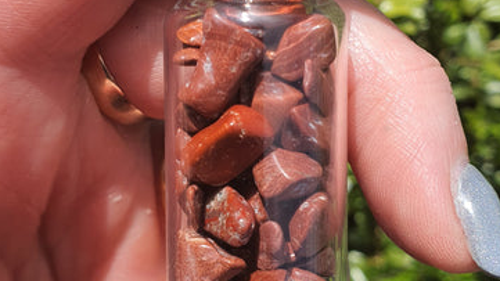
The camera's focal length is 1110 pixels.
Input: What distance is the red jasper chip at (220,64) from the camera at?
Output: Approx. 11.6 cm
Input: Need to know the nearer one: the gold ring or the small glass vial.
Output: The small glass vial
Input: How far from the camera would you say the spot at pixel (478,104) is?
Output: Approx. 17.2 cm
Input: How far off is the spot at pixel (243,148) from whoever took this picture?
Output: Approx. 11.5 cm
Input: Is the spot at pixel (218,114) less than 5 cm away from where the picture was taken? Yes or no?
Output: No
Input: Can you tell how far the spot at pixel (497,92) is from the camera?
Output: Approx. 16.8 cm
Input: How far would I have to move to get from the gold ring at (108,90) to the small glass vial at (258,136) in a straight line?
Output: Approx. 4.5 cm
